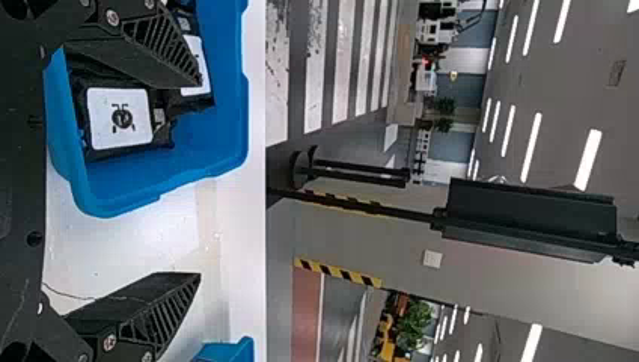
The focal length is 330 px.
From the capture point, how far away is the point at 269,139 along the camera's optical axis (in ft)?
7.266

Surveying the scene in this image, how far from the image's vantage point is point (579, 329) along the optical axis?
2222mm

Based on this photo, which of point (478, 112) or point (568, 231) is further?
point (478, 112)

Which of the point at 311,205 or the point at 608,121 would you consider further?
the point at 608,121

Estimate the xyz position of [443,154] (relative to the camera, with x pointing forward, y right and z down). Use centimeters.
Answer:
(1250.1, 475.8, -96.7)

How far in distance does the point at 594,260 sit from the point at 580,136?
3.132 metres

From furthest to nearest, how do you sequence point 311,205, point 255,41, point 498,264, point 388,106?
point 388,106, point 311,205, point 498,264, point 255,41

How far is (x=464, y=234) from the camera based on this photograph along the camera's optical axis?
5.602ft

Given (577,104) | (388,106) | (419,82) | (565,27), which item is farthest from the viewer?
(419,82)

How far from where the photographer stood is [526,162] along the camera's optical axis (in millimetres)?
5732

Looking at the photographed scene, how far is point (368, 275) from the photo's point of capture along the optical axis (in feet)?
8.852

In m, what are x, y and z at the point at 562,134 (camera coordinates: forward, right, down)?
(4.435, 3.336, -0.615)

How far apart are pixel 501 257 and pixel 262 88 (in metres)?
2.309

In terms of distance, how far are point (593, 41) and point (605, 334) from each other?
3.618 m

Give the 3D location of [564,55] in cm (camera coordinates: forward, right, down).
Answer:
(482.7, 365.5, -186.7)

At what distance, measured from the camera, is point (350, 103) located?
3.911m

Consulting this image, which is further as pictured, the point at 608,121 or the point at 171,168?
the point at 608,121

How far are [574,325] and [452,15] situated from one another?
8.737m

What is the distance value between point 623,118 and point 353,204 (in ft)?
10.085

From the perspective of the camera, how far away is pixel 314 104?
9.468 feet

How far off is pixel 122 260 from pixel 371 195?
2.448 meters

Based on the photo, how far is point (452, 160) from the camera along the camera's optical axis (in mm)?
12442

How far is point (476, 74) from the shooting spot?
1161.7 centimetres
